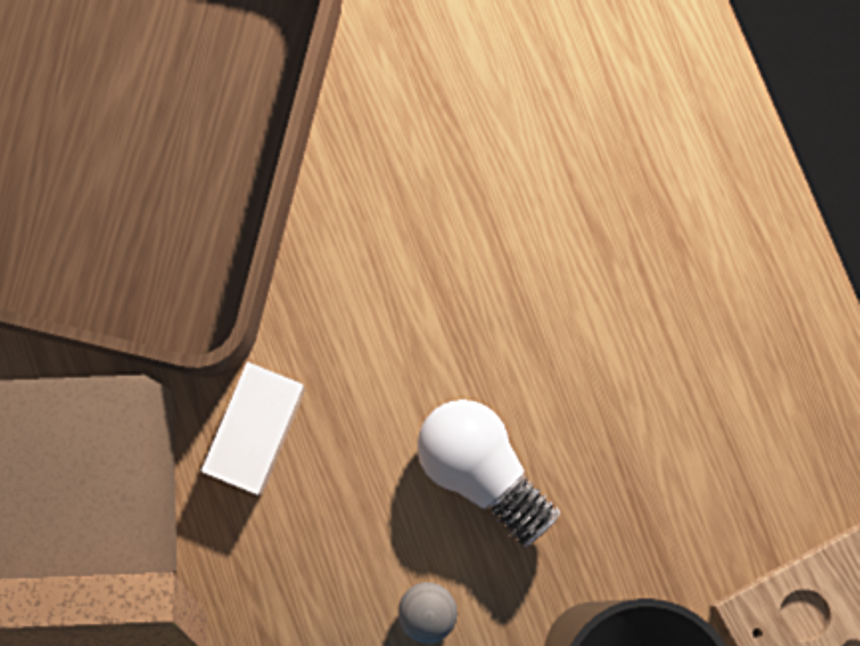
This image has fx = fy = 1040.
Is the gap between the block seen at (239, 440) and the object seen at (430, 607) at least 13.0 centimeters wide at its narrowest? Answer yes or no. No.
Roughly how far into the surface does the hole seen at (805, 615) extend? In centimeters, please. Approximately 0.5 centimeters.
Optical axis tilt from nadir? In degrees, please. Approximately 10 deg.
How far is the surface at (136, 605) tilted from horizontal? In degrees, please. Approximately 16 deg.
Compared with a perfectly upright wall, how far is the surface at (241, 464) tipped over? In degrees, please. Approximately 90 deg.
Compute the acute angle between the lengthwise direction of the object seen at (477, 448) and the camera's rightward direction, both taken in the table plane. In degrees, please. Approximately 47 deg.
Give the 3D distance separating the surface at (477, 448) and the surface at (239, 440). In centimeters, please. Approximately 11.1 centimeters.
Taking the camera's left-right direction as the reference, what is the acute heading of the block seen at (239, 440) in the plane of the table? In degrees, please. Approximately 68 deg.
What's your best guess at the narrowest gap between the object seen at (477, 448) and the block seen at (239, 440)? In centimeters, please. Approximately 5.9 centimeters.
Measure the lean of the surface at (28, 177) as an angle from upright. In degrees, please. Approximately 90 deg.
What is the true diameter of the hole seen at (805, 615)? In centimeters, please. Approximately 2.5 centimeters.
